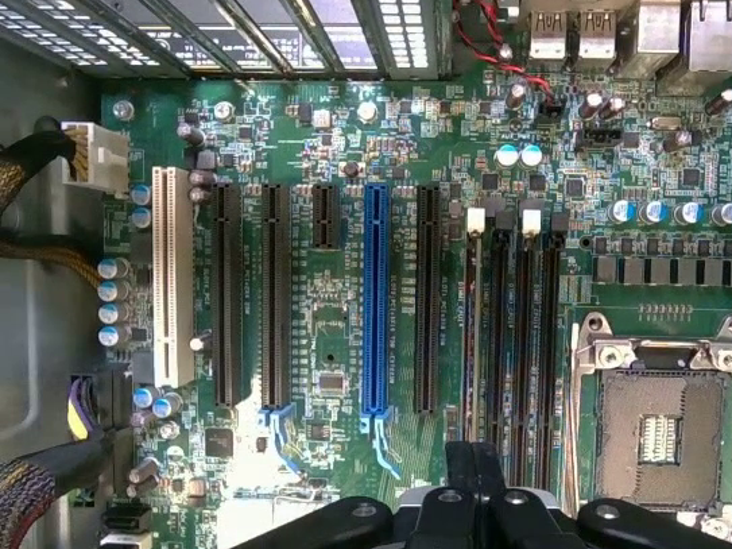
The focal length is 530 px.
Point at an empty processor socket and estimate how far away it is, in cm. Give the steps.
Pixel: (661, 428)
Opposite edges: (601, 436), (718, 443)
Size in pixels = √((718 - 601)² + (443 - 436)²) = 117 px
Actual size ≈ 4.8 cm
Distance from the camera = focal length × actual size / size in pixels = 530 × 4.8 / 117 = 21.7 cm
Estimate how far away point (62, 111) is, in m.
0.20
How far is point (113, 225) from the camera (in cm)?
21.8
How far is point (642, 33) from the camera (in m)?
0.18
